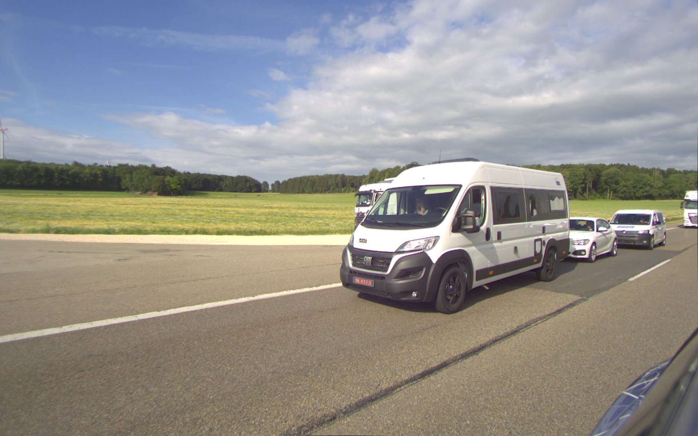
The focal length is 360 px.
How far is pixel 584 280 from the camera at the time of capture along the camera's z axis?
8.15 metres

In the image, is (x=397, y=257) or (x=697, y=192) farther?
(x=697, y=192)

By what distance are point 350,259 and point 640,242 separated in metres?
15.9

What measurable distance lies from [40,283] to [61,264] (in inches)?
123

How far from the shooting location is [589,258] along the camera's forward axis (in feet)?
37.6

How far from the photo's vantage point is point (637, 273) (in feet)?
29.7

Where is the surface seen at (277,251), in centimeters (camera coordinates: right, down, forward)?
(-259, 140, 1404)

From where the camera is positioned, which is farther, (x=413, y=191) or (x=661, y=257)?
(x=661, y=257)

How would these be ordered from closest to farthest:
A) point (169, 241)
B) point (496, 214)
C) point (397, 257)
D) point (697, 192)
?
point (397, 257)
point (496, 214)
point (169, 241)
point (697, 192)

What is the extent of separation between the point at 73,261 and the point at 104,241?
25.5 feet

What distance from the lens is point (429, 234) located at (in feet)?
17.9

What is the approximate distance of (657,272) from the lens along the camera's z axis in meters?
9.35

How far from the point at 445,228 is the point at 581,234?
27.6 feet

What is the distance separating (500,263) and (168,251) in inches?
480

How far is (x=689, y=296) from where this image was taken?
6.63m

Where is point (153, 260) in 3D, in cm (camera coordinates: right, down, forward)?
(-600, 141, 1138)

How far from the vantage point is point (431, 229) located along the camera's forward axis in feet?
17.9

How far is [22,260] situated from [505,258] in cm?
1341

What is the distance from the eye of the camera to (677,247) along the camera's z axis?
15.9 m

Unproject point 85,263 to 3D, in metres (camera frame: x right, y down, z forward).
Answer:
(-7.65, 1.40, 10.66)

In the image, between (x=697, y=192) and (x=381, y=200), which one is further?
(x=697, y=192)

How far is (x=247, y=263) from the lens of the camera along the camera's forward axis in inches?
422

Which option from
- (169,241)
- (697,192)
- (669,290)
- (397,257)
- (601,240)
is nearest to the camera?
(397,257)
